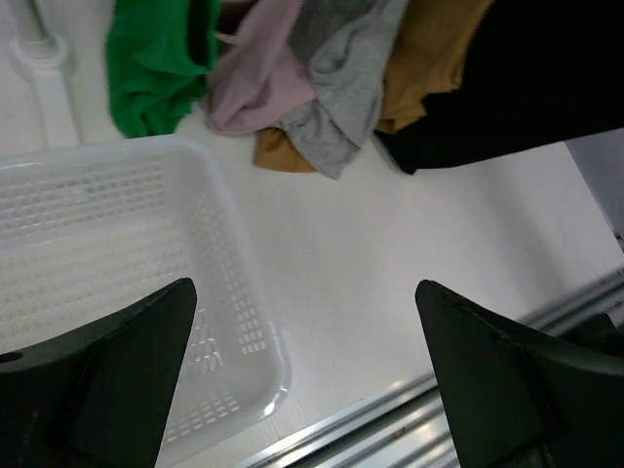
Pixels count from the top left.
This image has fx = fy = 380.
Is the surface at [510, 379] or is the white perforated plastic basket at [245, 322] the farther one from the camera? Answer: The white perforated plastic basket at [245, 322] sits farther back.
